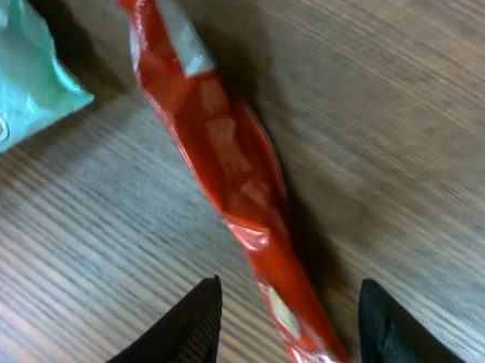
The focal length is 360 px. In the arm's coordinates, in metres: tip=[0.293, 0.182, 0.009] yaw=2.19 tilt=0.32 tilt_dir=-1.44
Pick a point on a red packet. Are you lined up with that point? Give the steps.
Red packet: pixel (216, 132)
Where the gripper would land: (296, 278)
Error right in the picture: about -0.021 m
Error up in the picture: about 0.043 m
Picture right, in the arm's axes = (cos(yaw), sin(yaw)) = (cos(2.19), sin(2.19)) = (-0.580, 0.814)
Picture up, in the arm's axes = (-sin(yaw), cos(yaw)) = (-0.814, -0.580)
Move = error right * picture right + error up * picture up = -0.021 * (-0.580, 0.814) + 0.043 * (-0.814, -0.580) = (-0.023, -0.042) m
Goal = tip + move = (0.293, 0.182) + (-0.023, -0.042) = (0.270, 0.140) m
Length of the move = sqrt((-0.023)^2 + (-0.042)^2) = 0.048 m
Lined up (within 0.02 m)? 0.048 >= 0.02, so no
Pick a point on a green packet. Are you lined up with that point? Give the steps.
Green packet: pixel (12, 91)
Where the gripper would land: (296, 278)
Error right in the picture: about -0.079 m
Error up in the picture: about 0.054 m
Picture right, in the arm's axes = (cos(yaw), sin(yaw)) = (cos(2.19), sin(2.19)) = (-0.580, 0.814)
Picture up, in the arm's axes = (-sin(yaw), cos(yaw)) = (-0.814, -0.580)
Move = error right * picture right + error up * picture up = -0.079 * (-0.580, 0.814) + 0.054 * (-0.814, -0.580) = (0.002, -0.096) m
Goal = tip + move = (0.293, 0.182) + (0.002, -0.096) = (0.295, 0.086) m
Length of the move = sqrt(0.002^2 + (-0.096)^2) = 0.096 m
Lined up (within 0.02 m)? 0.096 >= 0.02, so no
